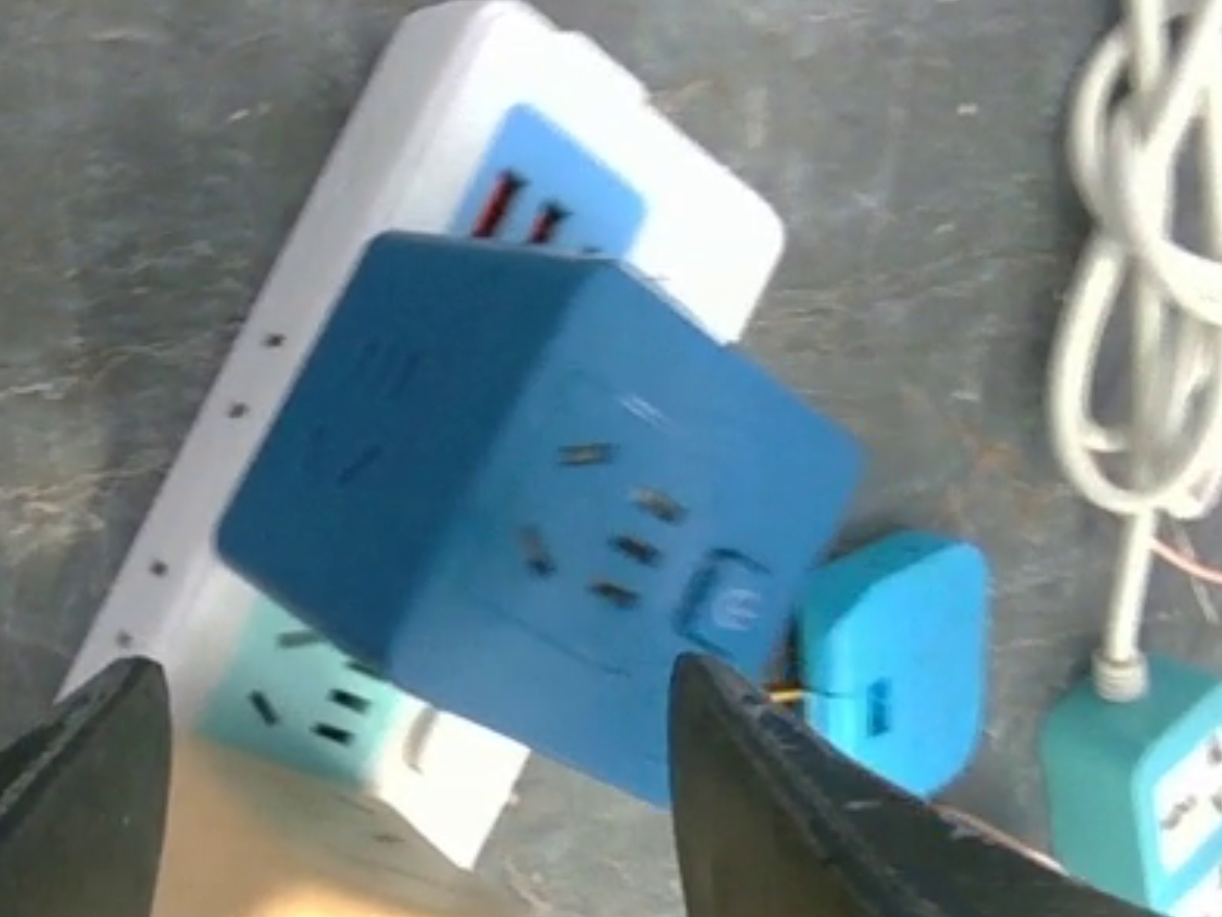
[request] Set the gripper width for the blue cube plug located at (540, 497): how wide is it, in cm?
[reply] 7.8 centimeters
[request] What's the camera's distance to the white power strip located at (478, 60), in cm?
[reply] 21.3 centimeters
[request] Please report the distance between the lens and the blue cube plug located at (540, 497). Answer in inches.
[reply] 6.5 inches
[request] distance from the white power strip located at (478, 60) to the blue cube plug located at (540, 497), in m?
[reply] 0.085 meters
